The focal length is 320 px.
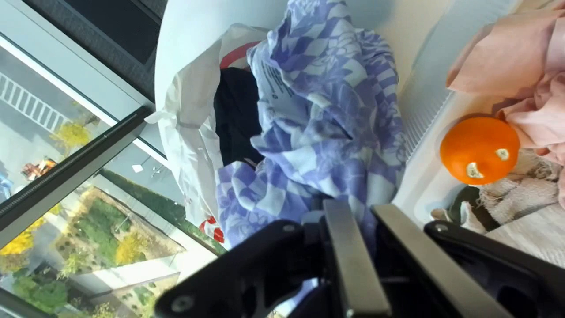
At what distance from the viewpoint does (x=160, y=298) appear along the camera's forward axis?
8.2 centimetres

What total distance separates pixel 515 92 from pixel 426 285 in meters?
0.34

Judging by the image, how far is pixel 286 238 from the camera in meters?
0.11

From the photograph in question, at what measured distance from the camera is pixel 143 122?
150.8cm

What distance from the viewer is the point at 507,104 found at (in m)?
0.36

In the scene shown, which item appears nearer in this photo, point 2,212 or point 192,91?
point 192,91

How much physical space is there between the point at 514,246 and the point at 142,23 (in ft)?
4.78

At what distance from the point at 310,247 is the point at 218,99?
446 millimetres

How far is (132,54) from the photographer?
143.2cm

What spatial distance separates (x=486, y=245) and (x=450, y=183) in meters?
0.34

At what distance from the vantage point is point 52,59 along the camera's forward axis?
148.4 centimetres

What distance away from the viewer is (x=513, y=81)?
33.1cm

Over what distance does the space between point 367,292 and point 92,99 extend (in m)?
1.80

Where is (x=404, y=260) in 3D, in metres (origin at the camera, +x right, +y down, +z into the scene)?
(0.038, 0.031, 0.102)

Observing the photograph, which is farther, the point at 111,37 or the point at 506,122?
the point at 111,37

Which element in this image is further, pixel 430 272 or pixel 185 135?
pixel 185 135

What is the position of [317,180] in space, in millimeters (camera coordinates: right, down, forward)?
(15, 9, 150)

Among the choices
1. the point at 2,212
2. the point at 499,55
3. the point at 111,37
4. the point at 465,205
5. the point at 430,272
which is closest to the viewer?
the point at 430,272

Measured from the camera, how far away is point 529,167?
0.37 m

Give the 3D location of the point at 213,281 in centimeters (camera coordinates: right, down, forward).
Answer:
(-1.9, 3.3, 8.8)

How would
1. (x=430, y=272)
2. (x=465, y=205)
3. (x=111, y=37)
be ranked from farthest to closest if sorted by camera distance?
(x=111, y=37) → (x=465, y=205) → (x=430, y=272)

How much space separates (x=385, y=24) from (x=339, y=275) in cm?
47.9

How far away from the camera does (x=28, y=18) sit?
4.577 ft
